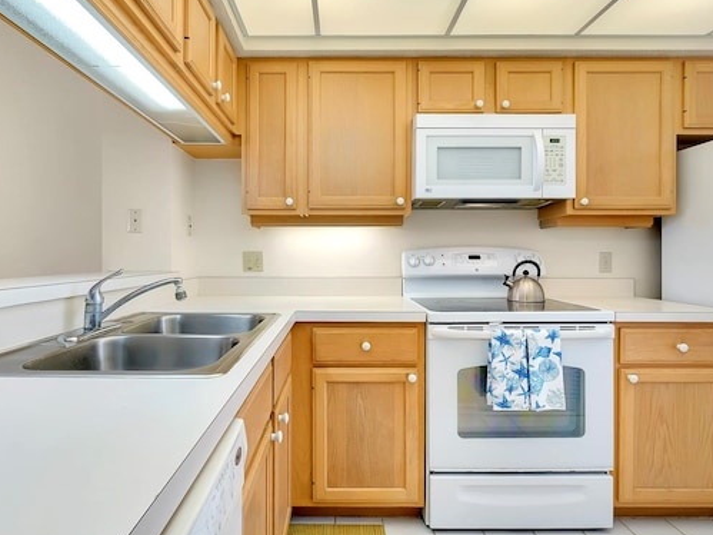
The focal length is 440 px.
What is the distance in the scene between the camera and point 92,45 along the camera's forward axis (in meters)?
1.09

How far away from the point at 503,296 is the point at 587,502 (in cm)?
99

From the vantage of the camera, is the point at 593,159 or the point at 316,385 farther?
the point at 593,159

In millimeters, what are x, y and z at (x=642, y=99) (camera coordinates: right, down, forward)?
(1387, -820, 2217)

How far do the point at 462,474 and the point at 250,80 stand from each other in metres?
2.00

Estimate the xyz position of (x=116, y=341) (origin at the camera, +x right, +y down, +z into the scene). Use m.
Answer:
(-0.70, 0.21, 1.25)

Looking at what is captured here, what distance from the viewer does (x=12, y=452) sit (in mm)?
506

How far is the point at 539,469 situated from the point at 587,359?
1.60ft

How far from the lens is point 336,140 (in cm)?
213

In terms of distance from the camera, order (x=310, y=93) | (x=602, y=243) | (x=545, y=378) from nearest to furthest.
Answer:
(x=545, y=378)
(x=310, y=93)
(x=602, y=243)

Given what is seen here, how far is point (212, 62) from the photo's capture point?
166 cm

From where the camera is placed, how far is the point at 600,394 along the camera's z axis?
186 cm

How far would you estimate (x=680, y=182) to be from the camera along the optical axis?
2266 mm

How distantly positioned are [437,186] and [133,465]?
72.0 inches

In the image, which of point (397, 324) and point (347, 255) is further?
point (347, 255)

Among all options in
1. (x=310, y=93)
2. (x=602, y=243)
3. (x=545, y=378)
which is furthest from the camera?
(x=602, y=243)

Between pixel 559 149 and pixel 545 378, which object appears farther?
pixel 559 149

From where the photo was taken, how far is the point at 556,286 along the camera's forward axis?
8.17ft

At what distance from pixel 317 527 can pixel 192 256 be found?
1430 mm

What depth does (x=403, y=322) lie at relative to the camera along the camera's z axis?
186 cm

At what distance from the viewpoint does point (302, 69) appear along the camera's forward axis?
6.95ft

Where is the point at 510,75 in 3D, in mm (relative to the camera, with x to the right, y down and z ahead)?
(748, -939, 2182)

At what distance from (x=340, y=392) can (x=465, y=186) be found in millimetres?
1102
